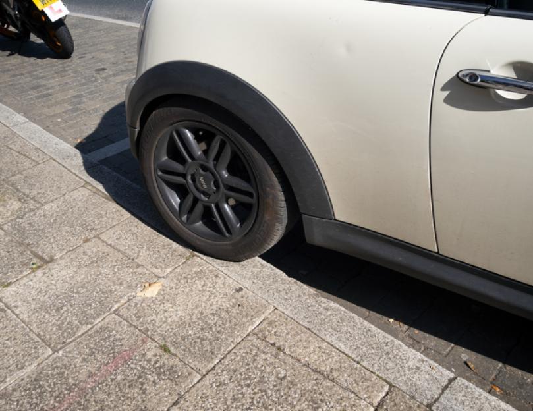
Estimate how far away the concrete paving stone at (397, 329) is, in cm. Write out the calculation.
Endpoints: (367, 312), (423, 347)
Real span ≈ 32.3 cm
Span in pixels = √((423 - 367)² + (347 - 312)²) = 66 px
Focal length ≈ 590 px
Depth = focal length · real span / span in pixels = 590 · 32.3 / 66 = 288.7 cm
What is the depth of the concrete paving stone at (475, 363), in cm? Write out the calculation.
Endpoints: (448, 354), (498, 372)
Real span ≈ 24.0 cm
Span in pixels = √((498 - 448)² + (372 - 354)²) = 53 px
Depth = focal length · real span / span in pixels = 590 · 24.0 / 53 = 267.2 cm
